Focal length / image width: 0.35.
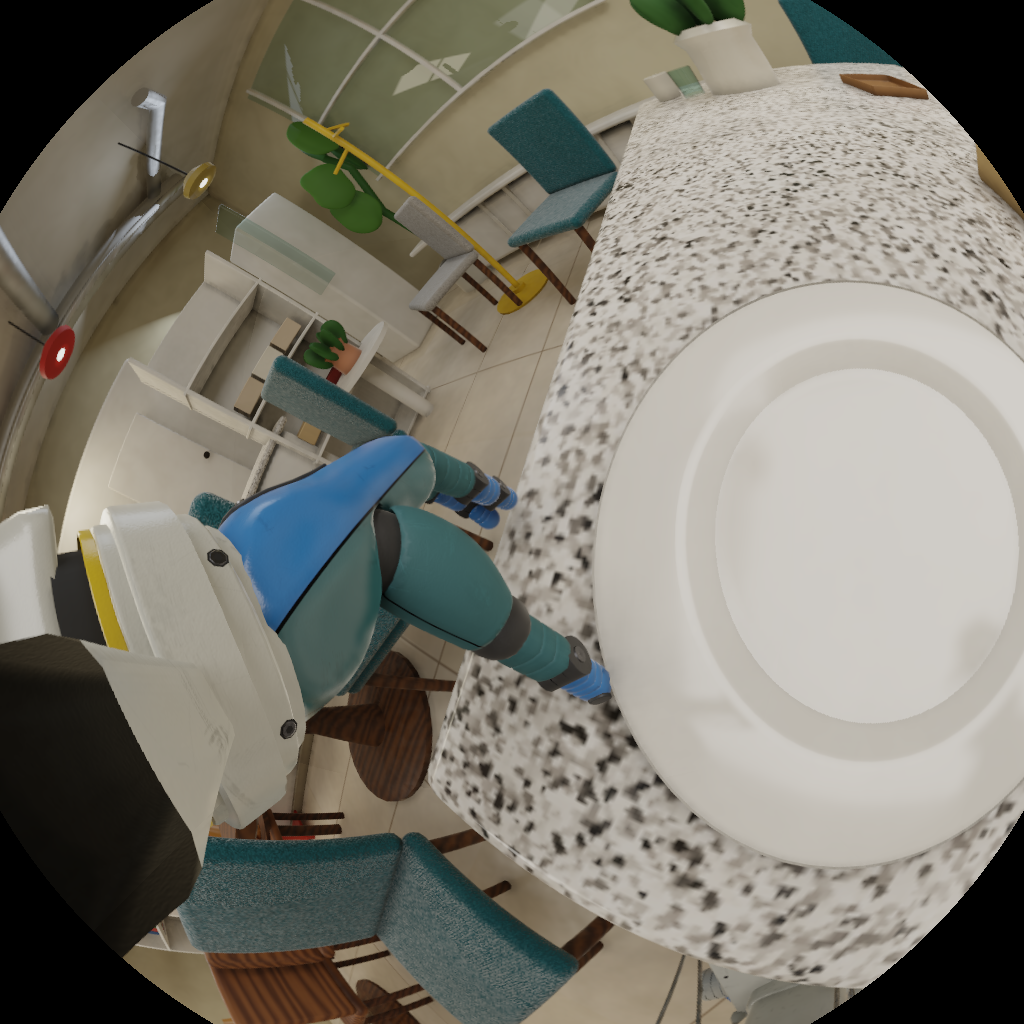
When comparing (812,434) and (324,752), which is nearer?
(812,434)

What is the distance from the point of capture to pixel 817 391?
0.12 meters

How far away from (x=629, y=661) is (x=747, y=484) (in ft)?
0.30

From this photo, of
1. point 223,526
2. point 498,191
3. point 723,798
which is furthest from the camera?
point 498,191

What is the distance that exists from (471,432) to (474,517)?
162.5cm

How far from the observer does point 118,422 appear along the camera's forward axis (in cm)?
154.0

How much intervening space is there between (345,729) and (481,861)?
2.509 feet

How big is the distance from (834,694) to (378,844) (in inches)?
31.11

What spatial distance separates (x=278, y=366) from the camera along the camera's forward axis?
0.86 m

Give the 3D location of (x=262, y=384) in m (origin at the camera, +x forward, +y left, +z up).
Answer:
(1.615, 1.435, 0.733)

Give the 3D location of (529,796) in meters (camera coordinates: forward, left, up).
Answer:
(0.145, -0.009, -0.148)

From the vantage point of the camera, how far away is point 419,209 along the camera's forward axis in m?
1.38

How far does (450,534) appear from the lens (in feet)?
0.30

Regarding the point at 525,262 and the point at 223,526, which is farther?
the point at 525,262

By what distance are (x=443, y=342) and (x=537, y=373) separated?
141.6cm

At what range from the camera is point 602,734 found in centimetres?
13.8

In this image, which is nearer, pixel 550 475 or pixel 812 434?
pixel 812 434

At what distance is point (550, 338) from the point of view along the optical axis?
5.377ft

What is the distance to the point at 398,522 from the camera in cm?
8.7

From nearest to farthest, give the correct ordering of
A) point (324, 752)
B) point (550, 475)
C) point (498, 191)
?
point (550, 475), point (324, 752), point (498, 191)

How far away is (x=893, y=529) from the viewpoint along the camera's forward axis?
80mm

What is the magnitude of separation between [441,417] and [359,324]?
65.30 inches

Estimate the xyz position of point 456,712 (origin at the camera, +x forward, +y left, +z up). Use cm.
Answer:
(19.9, 3.5, -12.6)
